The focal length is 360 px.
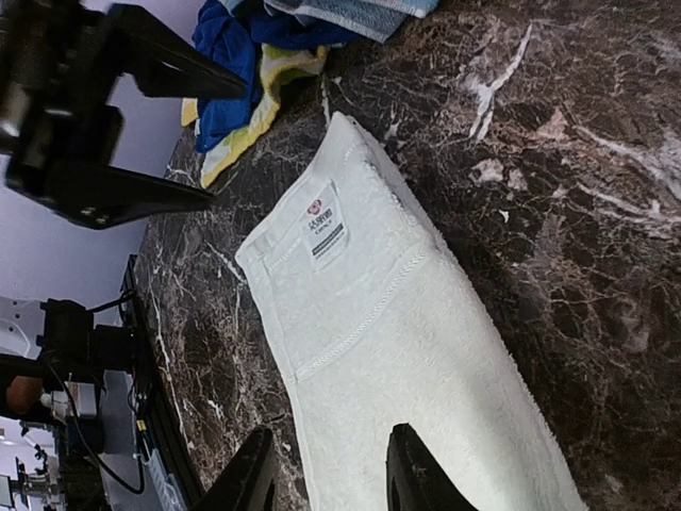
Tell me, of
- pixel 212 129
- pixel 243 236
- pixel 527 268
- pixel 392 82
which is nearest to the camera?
pixel 527 268

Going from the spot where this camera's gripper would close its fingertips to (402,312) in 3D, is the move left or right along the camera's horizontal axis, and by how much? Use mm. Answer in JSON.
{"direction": "right", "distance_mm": 28}

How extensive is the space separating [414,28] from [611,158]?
0.148 m

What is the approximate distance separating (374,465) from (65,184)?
179mm

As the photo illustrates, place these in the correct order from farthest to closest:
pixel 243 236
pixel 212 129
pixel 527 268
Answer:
pixel 212 129, pixel 243 236, pixel 527 268

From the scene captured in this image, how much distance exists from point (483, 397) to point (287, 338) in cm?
11.8

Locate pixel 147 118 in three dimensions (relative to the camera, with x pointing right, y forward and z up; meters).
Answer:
(-0.295, 0.508, 0.221)

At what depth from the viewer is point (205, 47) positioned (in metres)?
0.364

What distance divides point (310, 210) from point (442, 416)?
0.132m

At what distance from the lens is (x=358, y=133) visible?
0.180 m

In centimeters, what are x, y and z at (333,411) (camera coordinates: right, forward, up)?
(0.1, 16.1, -7.3)

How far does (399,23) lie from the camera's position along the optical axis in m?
0.201

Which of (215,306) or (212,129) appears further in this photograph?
(212,129)

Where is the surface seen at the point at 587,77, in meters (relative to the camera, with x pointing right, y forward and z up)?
(0.110, 0.116, 0.076)

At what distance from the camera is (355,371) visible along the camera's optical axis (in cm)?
15.7

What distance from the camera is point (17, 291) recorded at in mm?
510

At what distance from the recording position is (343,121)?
7.46 inches

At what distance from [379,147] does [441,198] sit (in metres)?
0.042

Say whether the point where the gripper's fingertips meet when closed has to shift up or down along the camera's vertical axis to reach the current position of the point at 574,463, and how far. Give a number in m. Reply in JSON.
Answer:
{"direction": "down", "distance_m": 0.023}

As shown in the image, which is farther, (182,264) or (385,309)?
(182,264)

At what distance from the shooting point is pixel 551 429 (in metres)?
0.107

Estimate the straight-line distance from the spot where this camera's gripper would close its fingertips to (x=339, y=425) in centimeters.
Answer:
6.8

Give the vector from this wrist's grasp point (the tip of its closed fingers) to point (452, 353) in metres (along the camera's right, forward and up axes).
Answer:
(0.043, 0.029, 0.017)

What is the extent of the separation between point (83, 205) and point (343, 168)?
0.128 m

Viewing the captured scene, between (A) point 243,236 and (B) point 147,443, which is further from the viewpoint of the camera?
(B) point 147,443

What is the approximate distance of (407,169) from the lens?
0.183 meters

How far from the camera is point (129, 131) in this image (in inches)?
19.81
